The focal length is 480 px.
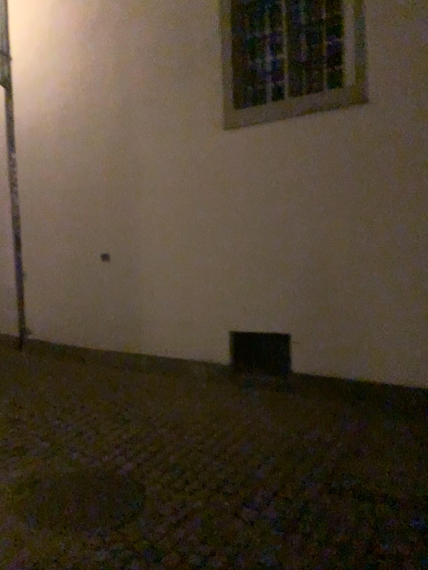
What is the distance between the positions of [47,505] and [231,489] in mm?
1066

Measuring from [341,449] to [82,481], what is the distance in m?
1.70

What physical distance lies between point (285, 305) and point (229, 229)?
88cm

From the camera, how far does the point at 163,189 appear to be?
4832 millimetres

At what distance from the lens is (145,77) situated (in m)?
4.83

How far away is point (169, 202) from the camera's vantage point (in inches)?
189

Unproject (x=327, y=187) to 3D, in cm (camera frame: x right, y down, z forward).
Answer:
(94, -75, 393)

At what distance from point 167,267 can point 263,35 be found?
233cm

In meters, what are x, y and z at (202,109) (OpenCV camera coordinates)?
(-0.10, -1.61, 4.55)

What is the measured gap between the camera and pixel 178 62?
15.2 feet

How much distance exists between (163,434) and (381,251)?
2.19 m

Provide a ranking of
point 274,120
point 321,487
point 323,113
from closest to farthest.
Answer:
1. point 321,487
2. point 323,113
3. point 274,120

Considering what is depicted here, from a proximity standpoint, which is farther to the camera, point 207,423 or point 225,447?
point 207,423

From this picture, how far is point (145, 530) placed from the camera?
2.49 metres

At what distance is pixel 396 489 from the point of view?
107 inches

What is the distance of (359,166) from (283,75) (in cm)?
119

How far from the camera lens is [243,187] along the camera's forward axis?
4.35 meters

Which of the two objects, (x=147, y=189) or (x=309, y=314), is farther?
(x=147, y=189)

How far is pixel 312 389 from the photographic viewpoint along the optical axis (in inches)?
163

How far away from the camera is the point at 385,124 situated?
365cm

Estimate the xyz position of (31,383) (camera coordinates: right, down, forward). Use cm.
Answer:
(-187, 107, 495)

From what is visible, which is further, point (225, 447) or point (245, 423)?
point (245, 423)

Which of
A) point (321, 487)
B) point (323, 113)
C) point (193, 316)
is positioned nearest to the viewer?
point (321, 487)
